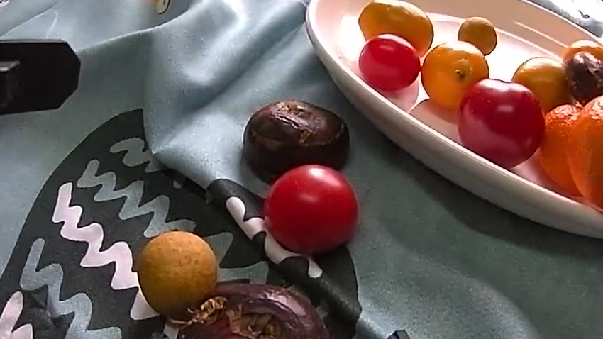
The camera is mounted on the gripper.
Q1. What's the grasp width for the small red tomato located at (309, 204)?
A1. Roughly 31 millimetres.

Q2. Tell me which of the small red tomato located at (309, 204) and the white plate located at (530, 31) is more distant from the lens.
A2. The white plate, it's more distant.

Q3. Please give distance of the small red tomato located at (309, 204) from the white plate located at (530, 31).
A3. About 270 millimetres.

